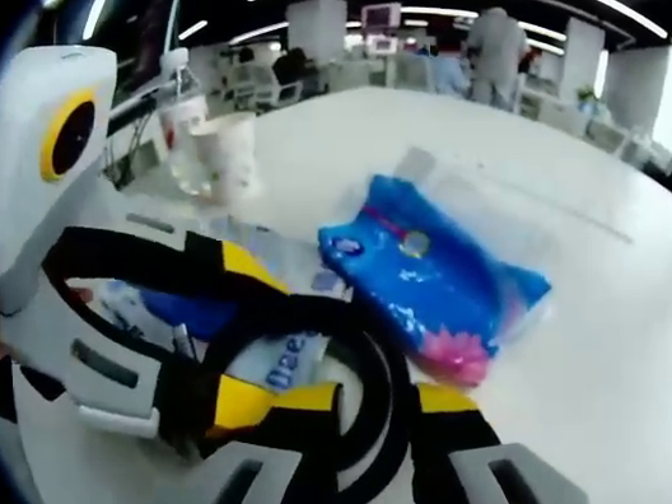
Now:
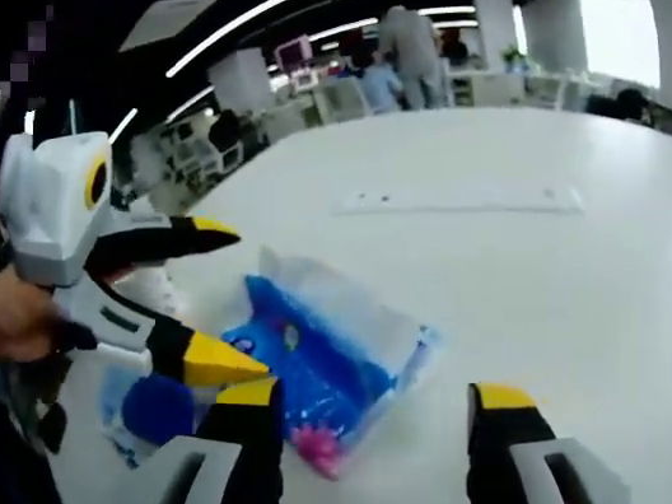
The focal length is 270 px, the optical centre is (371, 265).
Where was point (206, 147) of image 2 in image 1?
[267, 75]
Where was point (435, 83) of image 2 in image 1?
[506, 92]
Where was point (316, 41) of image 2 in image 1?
[406, 13]
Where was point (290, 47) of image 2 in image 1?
[379, 10]
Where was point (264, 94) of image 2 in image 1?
[336, 46]
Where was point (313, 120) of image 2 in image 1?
[378, 84]
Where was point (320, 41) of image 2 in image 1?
[408, 15]
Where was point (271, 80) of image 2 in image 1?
[346, 36]
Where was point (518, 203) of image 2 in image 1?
[589, 217]
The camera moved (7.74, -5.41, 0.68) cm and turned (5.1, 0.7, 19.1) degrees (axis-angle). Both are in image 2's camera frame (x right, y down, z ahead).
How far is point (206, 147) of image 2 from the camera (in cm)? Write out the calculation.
Match in image 1: (267, 75)
Lens distortion: too large to triangulate
Estimated depth ≈ 241.9 cm
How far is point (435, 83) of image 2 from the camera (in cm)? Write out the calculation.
Match in image 1: (506, 92)
Lens distortion: too large to triangulate
Estimated depth ≈ 198.7 cm
